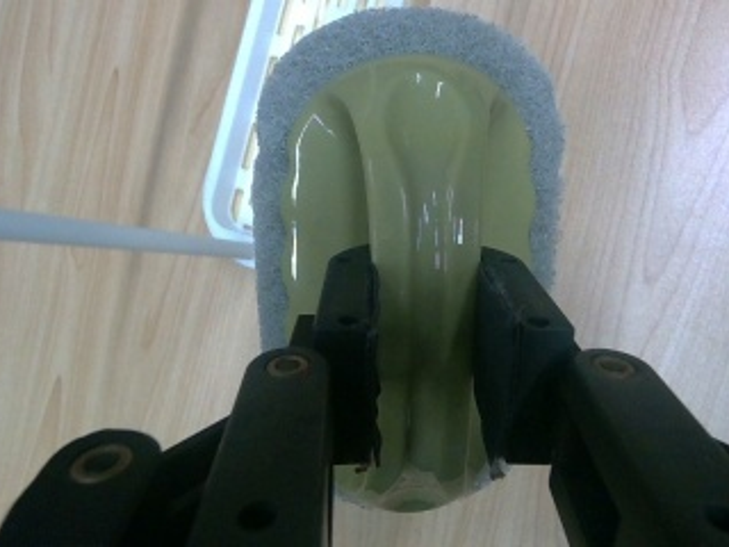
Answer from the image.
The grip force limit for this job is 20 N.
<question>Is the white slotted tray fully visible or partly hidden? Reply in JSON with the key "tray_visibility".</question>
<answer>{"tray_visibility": "partly hidden"}</answer>
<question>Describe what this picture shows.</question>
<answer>A black robotic gripper holds a green-handled scrubber with a grey sponge pad above a light wood-grain surface, with part of a white slotted tray and a pale rod behind it.</answer>
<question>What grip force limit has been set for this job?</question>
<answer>The grip force limit is set to 20 N.</answer>
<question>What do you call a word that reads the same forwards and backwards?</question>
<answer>A word that reads the same in both directions is called a palindrome.</answer>
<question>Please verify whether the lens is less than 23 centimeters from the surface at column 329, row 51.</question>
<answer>Yes.</answer>
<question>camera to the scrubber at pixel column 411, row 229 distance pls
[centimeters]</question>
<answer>Looks like 9.6 centimeters.</answer>
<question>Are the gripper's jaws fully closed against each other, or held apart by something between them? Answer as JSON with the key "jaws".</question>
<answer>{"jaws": "held apart"}</answer>
